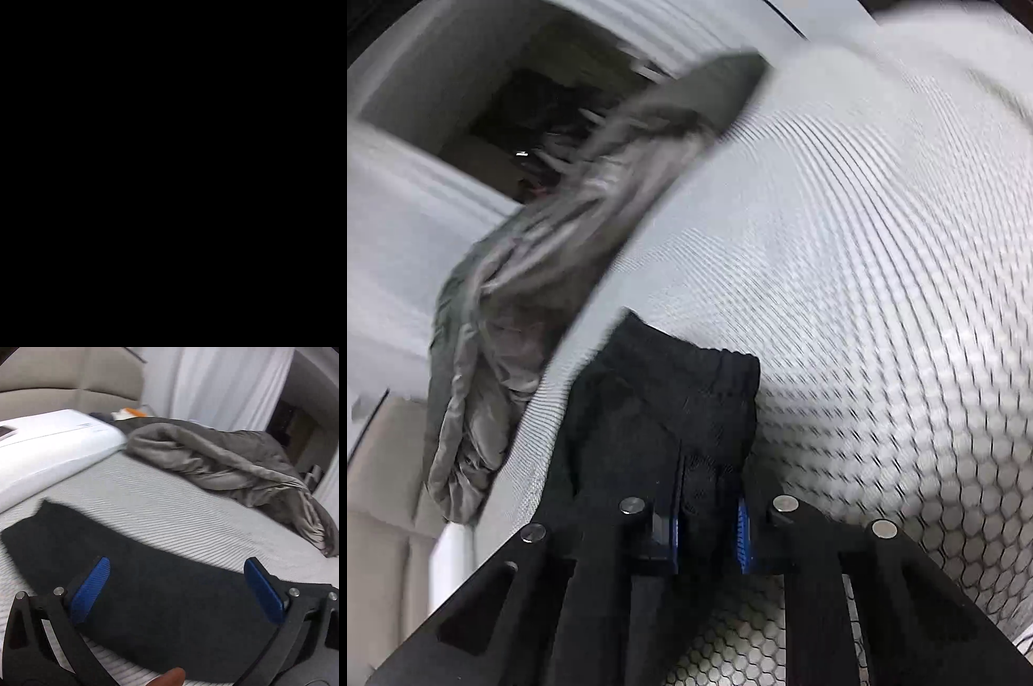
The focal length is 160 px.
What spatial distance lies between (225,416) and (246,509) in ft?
4.609

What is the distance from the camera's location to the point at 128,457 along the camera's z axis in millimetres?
656

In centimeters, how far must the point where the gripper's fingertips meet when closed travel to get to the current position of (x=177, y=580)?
18.5

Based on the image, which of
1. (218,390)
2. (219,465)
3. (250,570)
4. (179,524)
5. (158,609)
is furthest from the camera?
(218,390)

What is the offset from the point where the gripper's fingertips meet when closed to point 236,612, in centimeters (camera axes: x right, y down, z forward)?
(12.9, 16.5, 13.0)

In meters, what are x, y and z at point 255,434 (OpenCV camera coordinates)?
(0.452, -0.429, 0.675)

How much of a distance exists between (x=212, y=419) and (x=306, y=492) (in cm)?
140.8

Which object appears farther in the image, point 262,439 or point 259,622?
point 262,439

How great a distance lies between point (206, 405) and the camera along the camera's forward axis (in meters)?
1.434

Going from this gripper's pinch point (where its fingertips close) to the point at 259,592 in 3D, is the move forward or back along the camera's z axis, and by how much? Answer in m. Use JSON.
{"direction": "back", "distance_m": 0.047}

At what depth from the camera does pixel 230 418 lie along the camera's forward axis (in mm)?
1486

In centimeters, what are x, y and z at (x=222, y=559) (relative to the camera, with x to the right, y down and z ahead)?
(13.2, 10.7, 37.8)

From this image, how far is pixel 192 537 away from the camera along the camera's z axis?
40.2cm

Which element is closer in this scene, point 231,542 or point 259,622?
point 259,622

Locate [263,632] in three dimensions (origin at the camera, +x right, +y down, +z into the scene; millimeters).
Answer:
(195, 245, 227)

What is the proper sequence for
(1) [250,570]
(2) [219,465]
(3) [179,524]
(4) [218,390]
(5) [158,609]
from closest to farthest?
(1) [250,570]
(5) [158,609]
(3) [179,524]
(2) [219,465]
(4) [218,390]

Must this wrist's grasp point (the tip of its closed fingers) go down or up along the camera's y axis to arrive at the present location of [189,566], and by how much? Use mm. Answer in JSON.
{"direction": "down", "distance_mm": 74}

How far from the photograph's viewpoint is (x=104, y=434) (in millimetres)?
540

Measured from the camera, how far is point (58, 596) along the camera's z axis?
0.064 m

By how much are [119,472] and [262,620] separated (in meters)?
0.605

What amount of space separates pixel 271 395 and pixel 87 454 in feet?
6.640

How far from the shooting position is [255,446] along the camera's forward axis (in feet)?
1.936

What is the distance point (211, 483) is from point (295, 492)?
0.416 m

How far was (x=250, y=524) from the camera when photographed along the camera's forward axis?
0.571m

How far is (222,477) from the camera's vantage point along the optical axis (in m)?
0.604

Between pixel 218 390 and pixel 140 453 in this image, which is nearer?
pixel 140 453

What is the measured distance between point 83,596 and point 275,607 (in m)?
0.108
